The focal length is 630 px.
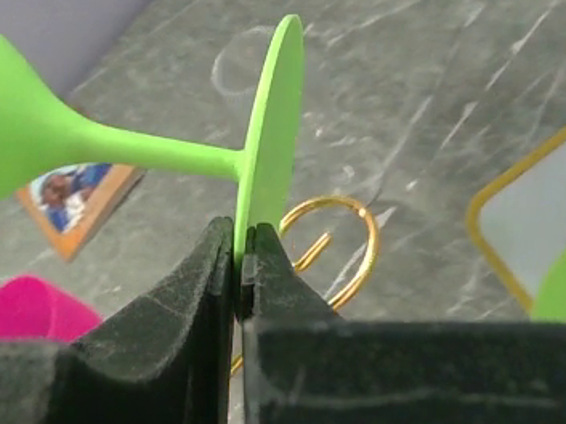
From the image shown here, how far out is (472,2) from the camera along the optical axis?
0.59 meters

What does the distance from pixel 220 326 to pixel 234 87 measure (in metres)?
0.37

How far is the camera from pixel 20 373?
34 millimetres

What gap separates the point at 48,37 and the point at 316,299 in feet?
2.71

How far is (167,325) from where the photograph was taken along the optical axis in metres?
0.09

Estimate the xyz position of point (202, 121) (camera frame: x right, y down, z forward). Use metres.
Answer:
(-0.088, -0.100, 0.688)

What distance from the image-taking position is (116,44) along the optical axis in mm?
836

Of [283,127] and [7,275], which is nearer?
[283,127]

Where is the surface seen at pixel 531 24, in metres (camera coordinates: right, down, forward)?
(0.219, -0.165, 0.546)

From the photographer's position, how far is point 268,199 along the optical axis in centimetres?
16.0

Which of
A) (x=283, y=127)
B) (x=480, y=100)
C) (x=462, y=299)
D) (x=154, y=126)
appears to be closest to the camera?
(x=283, y=127)

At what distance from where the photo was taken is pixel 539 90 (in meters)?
0.52

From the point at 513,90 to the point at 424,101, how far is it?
0.08m

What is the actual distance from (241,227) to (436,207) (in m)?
0.40

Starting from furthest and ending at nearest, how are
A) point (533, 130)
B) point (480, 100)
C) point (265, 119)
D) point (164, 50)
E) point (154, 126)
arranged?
1. point (164, 50)
2. point (154, 126)
3. point (480, 100)
4. point (533, 130)
5. point (265, 119)

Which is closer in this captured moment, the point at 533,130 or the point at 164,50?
the point at 533,130

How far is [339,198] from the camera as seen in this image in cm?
53.8

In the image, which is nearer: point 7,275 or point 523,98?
point 523,98

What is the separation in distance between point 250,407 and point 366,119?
564 millimetres

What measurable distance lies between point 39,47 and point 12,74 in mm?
738

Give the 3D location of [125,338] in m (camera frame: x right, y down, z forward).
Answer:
(-0.021, 0.017, 0.086)

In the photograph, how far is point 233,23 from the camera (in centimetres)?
73.9

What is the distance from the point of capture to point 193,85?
0.72 m
